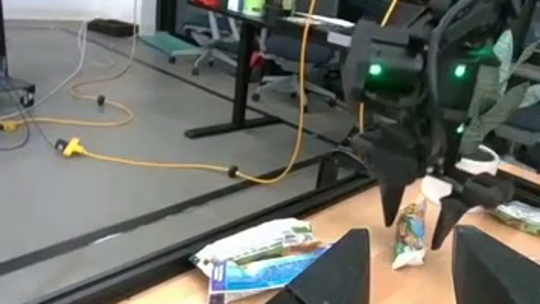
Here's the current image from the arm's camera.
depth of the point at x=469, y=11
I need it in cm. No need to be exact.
Around 43 cm.
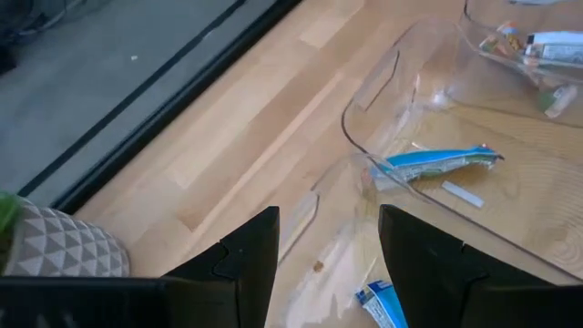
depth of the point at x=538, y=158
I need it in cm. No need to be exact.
Around 31 cm.
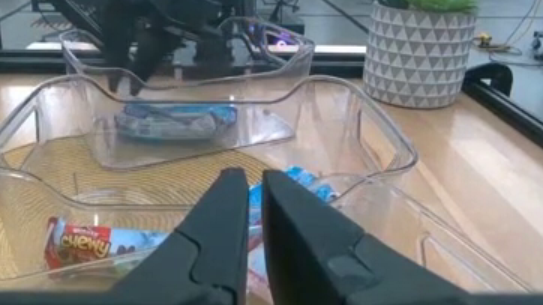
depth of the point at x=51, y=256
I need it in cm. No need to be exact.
Around 32 cm.
